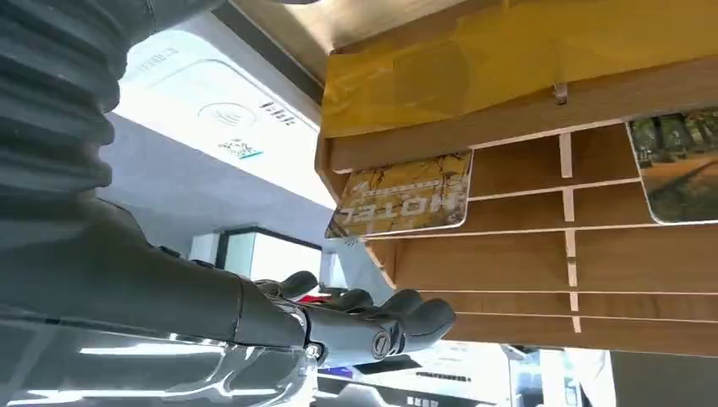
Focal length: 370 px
Say the depth of the spot at x=530, y=303. (in millimetres)

214mm

how about the rack at pixel x=593, y=264, is it farther than 300mm from the camera
Reply YES or NO.

NO

Is it the case that the spot at x=524, y=248 lies farther from the camera than the spot at x=459, y=108? Reply YES or NO.

YES

Work out whether the spot at x=499, y=225 or the spot at x=458, y=280 is the more distant one.

the spot at x=458, y=280

What's the distance to the spot at x=599, y=66 from the camera position? (in millimetres)

121mm

I want to know how far the spot at x=507, y=253 is from the camera. (in millimetres)

209mm

